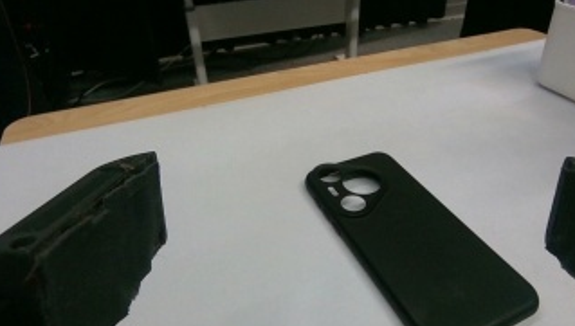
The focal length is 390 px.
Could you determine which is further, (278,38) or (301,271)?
(278,38)

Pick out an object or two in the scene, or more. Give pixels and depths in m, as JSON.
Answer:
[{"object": "metal stand", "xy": [269, 13], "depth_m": 1.760}, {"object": "black phone case", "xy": [419, 262], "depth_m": 0.231}]

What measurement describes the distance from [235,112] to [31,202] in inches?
7.41

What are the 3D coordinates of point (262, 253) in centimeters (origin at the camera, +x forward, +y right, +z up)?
(25.5, -1.6, -5.8)

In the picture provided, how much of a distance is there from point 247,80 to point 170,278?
0.322 m

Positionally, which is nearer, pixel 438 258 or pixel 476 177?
pixel 438 258

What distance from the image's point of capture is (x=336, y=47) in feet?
7.441

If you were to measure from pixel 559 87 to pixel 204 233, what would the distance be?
0.402 meters

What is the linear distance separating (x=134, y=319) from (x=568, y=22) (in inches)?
18.23

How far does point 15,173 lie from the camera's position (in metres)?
0.335

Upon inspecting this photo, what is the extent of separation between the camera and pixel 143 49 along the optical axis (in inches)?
64.00

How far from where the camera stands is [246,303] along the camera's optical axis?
0.226 metres

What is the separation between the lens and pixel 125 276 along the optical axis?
7.8cm

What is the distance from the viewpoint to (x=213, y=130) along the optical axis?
0.379 meters

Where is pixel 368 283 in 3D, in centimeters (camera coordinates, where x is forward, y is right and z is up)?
(23.2, 4.9, -7.2)

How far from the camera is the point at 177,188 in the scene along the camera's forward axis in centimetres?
31.2

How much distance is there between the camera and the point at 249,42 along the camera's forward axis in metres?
2.234

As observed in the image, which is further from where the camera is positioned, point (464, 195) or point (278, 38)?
point (278, 38)
